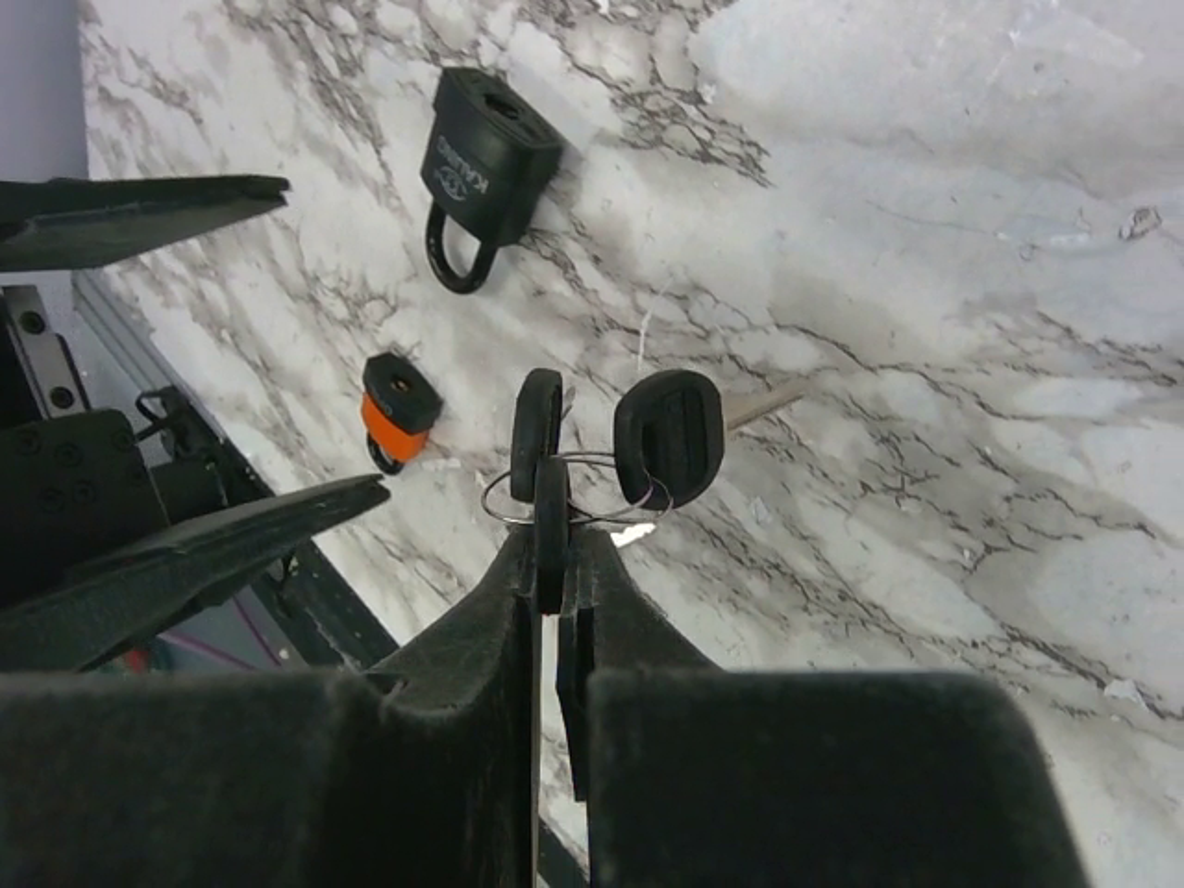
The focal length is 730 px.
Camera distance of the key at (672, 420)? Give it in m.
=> approximately 0.140 m
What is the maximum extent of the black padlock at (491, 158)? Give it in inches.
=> approximately 3.4 in
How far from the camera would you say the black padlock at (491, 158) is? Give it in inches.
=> approximately 10.8 in
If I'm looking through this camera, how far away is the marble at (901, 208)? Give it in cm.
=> approximately 21.3 cm
